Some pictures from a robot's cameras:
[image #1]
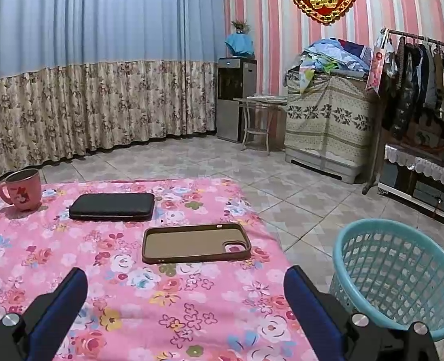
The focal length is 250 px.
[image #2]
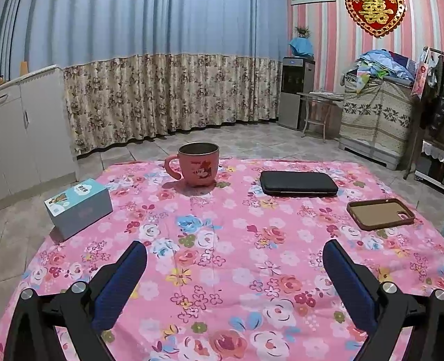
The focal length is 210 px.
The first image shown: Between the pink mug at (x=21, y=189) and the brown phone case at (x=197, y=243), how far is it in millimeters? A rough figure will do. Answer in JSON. {"answer_mm": 352}
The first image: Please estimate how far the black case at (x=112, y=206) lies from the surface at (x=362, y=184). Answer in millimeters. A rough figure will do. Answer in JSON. {"answer_mm": 2117}
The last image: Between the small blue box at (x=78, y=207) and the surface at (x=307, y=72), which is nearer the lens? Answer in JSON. {"answer": "small blue box at (x=78, y=207)"}
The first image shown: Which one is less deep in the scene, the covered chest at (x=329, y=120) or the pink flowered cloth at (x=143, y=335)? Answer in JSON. {"answer": "pink flowered cloth"}
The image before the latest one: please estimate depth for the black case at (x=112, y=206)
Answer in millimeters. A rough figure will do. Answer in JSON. {"answer_mm": 407}
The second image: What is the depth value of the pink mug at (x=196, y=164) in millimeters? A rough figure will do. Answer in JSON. {"answer_mm": 384}
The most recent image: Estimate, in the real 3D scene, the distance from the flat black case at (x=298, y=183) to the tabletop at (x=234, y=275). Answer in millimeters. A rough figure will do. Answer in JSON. {"answer_mm": 241}
